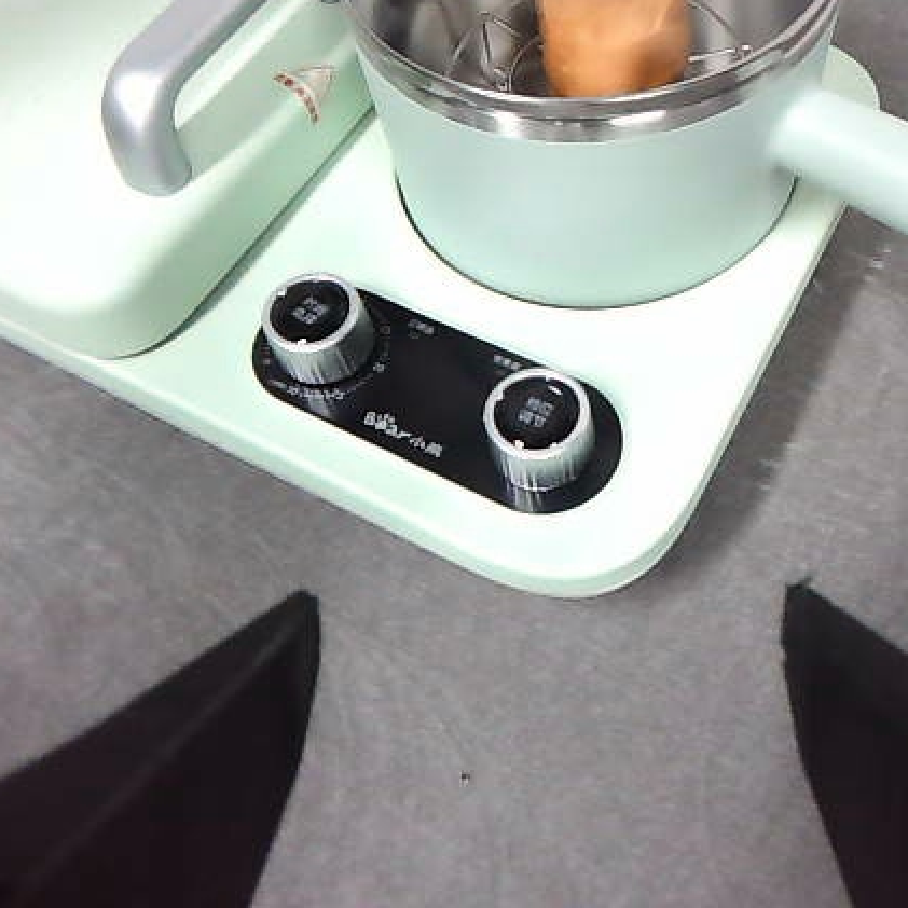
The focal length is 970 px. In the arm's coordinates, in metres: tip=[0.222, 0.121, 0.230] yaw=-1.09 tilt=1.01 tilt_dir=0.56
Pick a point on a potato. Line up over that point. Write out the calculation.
Potato: at (611, 5)
Spot straight below the gripper: (633, 903)
Offset right in the image ≈ 0.011 m, after correcting for the viewing angle (in raw pixels, the point is left of the landing spot)
Offset up in the image ≈ 0.221 m
Image right, in the arm's axes = (cos(yaw), sin(yaw)) = (cos(-1.09), sin(-1.09)) = (0.462, -0.887)
Image up, in the arm's axes = (-sin(yaw), cos(yaw)) = (0.887, 0.462)
Move = offset right × image right + offset up × image up = 0.011 × (0.462, -0.887) + 0.221 × (0.887, 0.462) = (0.201, 0.092) m
Target = tip + move = (0.222, 0.121) + (0.201, 0.092) = (0.423, 0.213) m
Length of the move = √(0.201² + 0.092²) = 0.221 m
Lined up already (within 0.02 m)? 0.221 ≥ 0.02, so no
